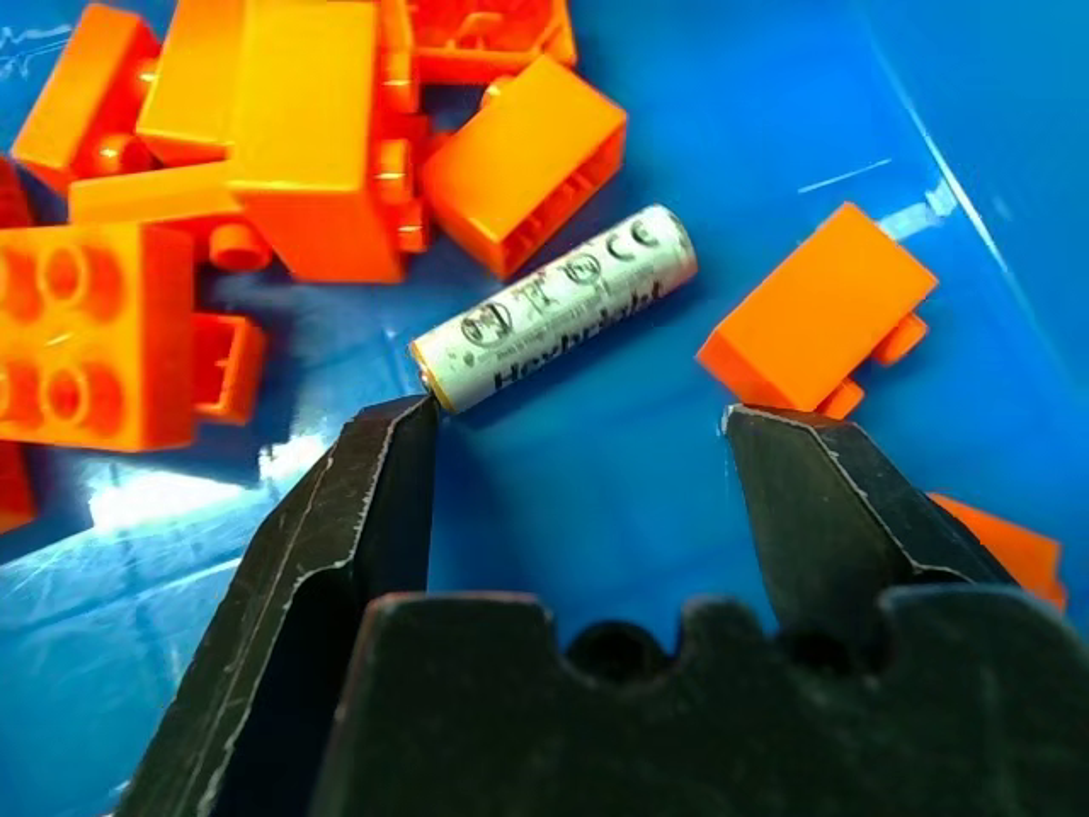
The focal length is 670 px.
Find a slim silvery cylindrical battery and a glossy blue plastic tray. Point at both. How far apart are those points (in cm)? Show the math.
Slim silvery cylindrical battery: at (557, 308), depth: about 10.0 cm
Glossy blue plastic tray: at (953, 104), depth: about 11.7 cm
Gap in the image plane: about 8.0 cm
Depth gap = 11.7 - 10.0 = 1.7 cm
Straight-line distance = sqrt(gap in the image plane^2 + depth gap^2) = sqrt(8.0^2 + 1.7^2) = 8.2 cm
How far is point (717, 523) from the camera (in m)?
0.10
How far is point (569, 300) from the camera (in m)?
0.10
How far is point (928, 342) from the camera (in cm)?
11.2
